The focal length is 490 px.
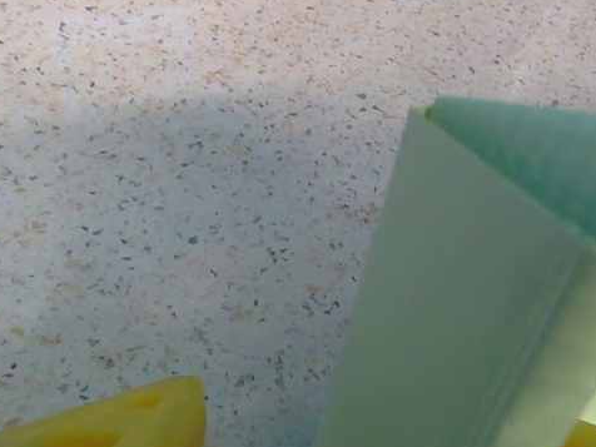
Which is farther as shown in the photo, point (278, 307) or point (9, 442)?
point (278, 307)

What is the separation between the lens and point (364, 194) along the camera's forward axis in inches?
7.71

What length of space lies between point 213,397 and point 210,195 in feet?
0.240

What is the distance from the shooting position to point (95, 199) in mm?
172

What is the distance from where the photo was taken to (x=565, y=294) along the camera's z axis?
0.042 m

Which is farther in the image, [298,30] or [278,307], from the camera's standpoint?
[298,30]

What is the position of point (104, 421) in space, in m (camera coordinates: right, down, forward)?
(-0.029, 0.029, 0.072)

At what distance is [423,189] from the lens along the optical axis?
6.5 centimetres

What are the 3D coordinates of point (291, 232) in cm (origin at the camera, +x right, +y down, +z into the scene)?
(-0.2, 0.3, 17.9)

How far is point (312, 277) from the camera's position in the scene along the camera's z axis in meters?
0.170

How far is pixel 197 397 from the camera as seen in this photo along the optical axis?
0.292ft

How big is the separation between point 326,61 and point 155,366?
0.164 m

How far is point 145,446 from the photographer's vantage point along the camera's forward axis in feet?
0.215

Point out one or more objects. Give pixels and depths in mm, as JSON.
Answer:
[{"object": "paper box", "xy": [467, 339], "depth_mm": 55}]

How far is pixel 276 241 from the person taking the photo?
17.6 centimetres

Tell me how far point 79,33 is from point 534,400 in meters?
0.234

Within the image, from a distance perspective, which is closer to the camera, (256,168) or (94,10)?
(256,168)

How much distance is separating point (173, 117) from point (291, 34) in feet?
0.275
